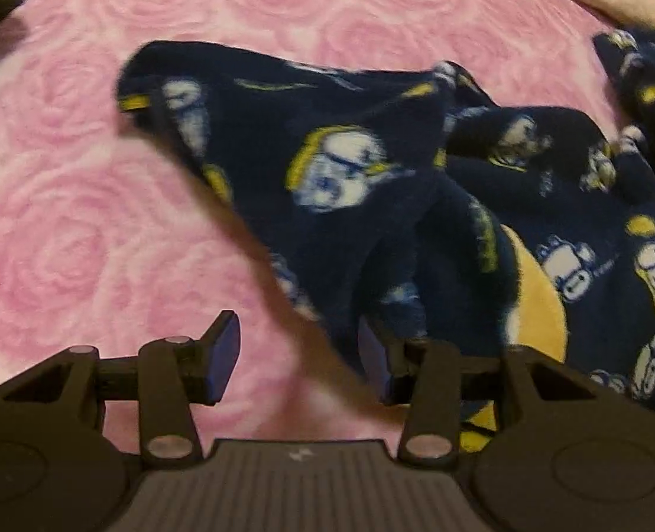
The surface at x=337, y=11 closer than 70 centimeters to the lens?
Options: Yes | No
Yes
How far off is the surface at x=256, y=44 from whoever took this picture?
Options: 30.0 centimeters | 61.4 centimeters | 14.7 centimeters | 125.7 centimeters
30.0 centimeters
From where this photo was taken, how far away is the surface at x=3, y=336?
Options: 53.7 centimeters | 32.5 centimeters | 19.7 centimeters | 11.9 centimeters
19.7 centimeters
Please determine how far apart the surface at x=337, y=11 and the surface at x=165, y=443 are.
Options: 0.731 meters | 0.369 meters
0.369 meters
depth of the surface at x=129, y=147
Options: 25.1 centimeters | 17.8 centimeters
25.1 centimeters
